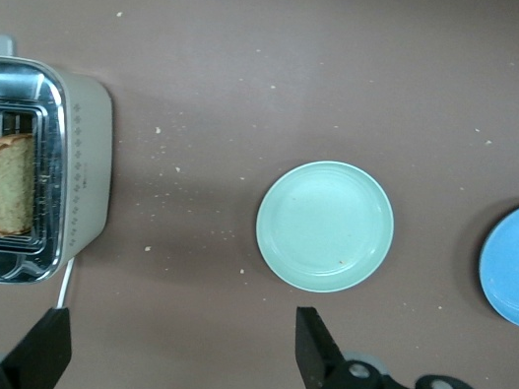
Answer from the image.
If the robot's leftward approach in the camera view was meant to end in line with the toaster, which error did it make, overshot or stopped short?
stopped short
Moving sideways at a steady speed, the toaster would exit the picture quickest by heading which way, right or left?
left
